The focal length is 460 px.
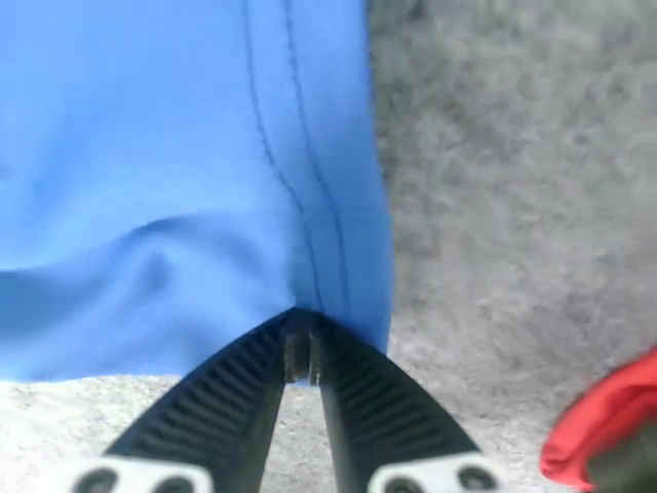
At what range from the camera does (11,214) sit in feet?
0.364

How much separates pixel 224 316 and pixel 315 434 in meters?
0.079

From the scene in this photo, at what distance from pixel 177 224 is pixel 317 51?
55 millimetres

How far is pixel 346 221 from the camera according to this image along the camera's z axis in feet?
0.348

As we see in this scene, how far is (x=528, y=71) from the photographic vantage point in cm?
8.3

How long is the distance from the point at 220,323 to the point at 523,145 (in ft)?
0.296

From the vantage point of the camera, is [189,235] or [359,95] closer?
[359,95]

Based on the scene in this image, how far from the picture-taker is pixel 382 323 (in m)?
0.129

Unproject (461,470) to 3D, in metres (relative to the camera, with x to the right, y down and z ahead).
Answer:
(0.020, 0.036, 0.075)

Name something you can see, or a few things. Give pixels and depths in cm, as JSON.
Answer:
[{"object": "blue shirt", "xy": [176, 174], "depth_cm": 10.2}]

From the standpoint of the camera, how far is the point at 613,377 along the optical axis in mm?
138

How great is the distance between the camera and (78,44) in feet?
0.279

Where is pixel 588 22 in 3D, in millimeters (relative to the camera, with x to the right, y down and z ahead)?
(41, -37, 77)

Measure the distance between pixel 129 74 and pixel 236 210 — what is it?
0.035m

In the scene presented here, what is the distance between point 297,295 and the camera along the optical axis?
4.85 inches

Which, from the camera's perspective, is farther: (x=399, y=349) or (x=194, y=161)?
(x=399, y=349)

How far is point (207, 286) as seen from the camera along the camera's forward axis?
123 mm

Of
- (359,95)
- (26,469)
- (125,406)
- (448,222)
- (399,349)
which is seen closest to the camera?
(359,95)
